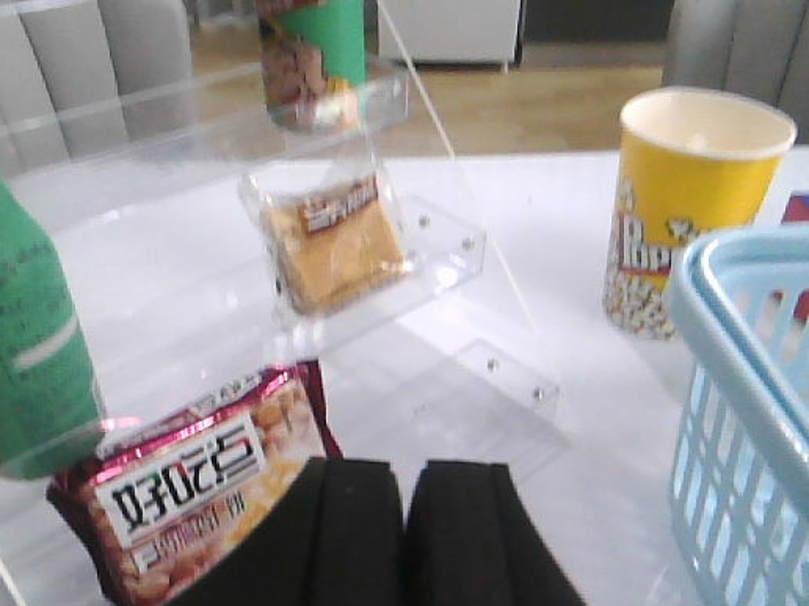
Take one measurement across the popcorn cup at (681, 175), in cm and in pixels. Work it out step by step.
Real size ≈ 19.2 cm
Endpoints: (608, 315), (725, 92)
Size in the image = sqrt((725 - 608)^2 + (315 - 92)^2) = 252 px
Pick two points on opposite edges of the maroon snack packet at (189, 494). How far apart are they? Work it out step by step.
Real size ≈ 13.2 cm
Endpoints: (88, 552), (325, 417)
Size in the image = sqrt((325 - 88)^2 + (552 - 417)^2) = 273 px
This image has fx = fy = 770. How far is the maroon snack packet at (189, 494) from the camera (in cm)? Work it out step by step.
Distance from the camera = focal length * real size / size in the image = 770 * 13.2 / 273 = 37.2 cm
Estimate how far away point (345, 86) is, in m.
0.481
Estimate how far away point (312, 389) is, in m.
0.413
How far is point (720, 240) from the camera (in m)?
0.401
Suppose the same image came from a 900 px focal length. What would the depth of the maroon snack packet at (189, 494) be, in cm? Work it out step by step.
Distance from the camera = focal length * real size / size in the image = 900 * 13.2 / 273 = 43.5 cm
